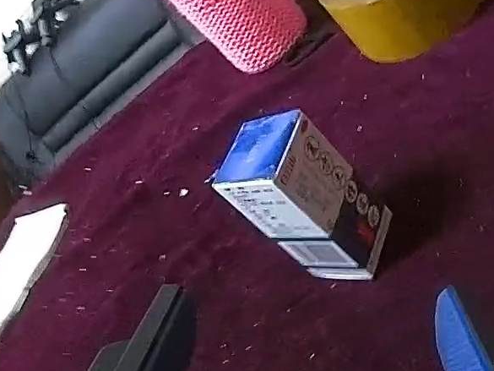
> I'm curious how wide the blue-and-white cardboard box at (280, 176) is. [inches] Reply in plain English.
The true width of the blue-and-white cardboard box at (280, 176) is 1.8 inches.
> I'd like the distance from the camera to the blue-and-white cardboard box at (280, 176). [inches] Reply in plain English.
The blue-and-white cardboard box at (280, 176) sits 7.5 inches from the camera.
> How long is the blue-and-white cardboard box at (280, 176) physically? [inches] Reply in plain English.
The object referred to as the blue-and-white cardboard box at (280, 176) is roughly 3.2 inches long.
